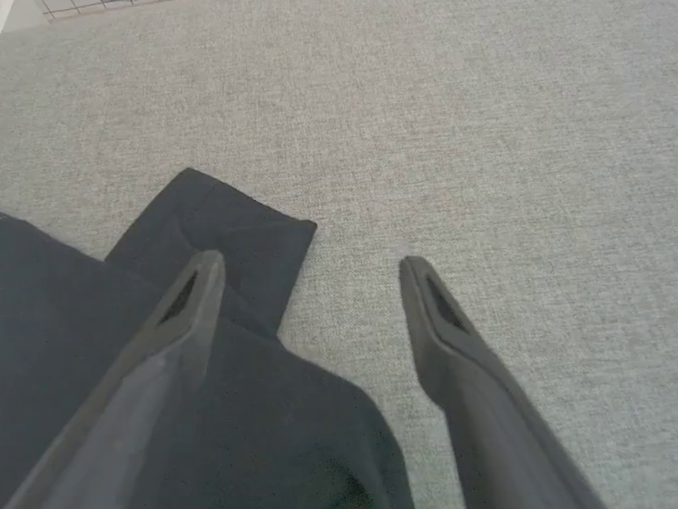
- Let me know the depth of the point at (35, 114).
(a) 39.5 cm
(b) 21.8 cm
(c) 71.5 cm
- b
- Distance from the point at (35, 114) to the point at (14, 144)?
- 2.2 cm
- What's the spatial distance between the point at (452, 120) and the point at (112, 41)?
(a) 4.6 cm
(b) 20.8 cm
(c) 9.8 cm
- b
